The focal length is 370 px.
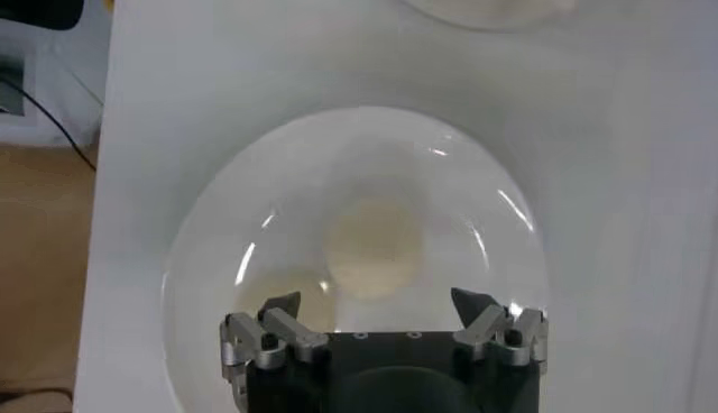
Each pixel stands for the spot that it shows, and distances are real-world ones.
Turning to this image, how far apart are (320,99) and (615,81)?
0.930ft

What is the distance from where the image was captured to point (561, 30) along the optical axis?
0.34 metres

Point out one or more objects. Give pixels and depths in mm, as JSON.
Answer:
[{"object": "round white glossy plate", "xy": [224, 247], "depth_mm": 276}]

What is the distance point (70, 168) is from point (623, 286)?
3.605ft

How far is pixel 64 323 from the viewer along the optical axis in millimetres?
899

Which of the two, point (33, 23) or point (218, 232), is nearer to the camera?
point (218, 232)

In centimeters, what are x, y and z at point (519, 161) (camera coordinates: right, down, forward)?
(14.3, -4.7, 33.4)

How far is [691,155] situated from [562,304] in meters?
0.21

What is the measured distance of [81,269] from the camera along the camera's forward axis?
0.90 meters

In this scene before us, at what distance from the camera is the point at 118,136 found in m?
0.27

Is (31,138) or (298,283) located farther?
(31,138)

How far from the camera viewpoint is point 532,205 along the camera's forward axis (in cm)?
33.9

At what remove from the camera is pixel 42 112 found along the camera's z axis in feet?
2.29

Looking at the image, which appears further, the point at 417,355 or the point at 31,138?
the point at 31,138

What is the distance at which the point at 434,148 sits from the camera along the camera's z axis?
11.82 inches

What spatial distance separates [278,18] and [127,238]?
0.665 feet

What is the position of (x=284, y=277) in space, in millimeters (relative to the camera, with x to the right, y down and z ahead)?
(-61, 50, 291)

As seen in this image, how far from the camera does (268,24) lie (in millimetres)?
285
